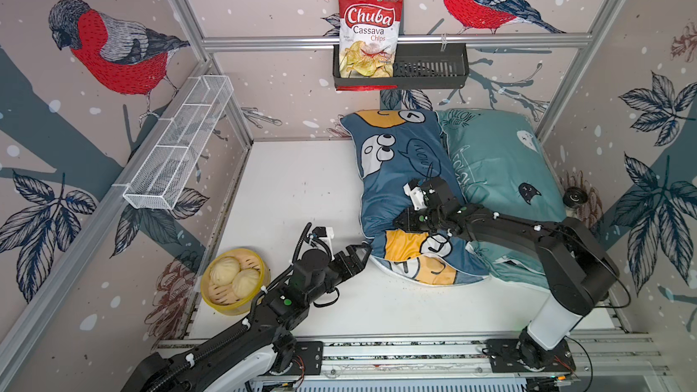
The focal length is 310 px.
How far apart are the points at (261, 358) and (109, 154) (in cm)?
53.2
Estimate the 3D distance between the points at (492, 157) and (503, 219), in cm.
38.6
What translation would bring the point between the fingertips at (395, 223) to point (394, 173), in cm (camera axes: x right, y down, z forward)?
-0.3, -14.6, 4.2
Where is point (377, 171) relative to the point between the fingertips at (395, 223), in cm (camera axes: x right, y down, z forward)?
-5.4, -15.1, 5.8
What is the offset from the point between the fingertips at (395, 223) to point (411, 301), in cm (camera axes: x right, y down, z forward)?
3.9, 20.3, -6.0
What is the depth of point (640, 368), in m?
0.739
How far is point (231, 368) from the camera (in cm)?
51.2
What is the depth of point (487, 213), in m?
0.644
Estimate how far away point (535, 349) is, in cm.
65.0
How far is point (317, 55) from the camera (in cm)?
101.0
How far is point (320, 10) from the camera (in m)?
0.908
